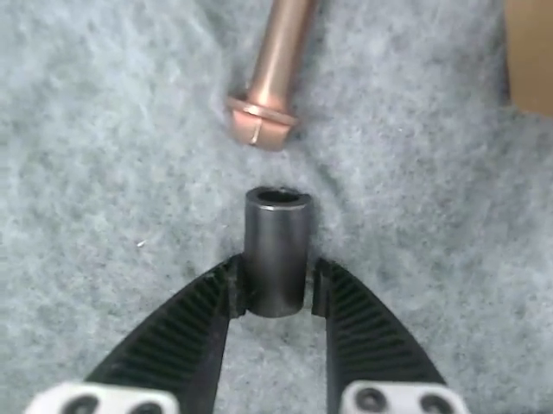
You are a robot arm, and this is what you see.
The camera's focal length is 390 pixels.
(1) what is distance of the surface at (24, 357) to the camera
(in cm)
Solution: roughly 12.6 cm
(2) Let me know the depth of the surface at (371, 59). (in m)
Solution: roughly 0.104 m
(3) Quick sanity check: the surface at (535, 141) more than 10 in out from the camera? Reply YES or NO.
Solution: NO
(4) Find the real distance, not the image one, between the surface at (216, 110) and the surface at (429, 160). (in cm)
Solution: roughly 6.3 cm
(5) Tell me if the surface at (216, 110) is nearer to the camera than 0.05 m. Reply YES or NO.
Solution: NO
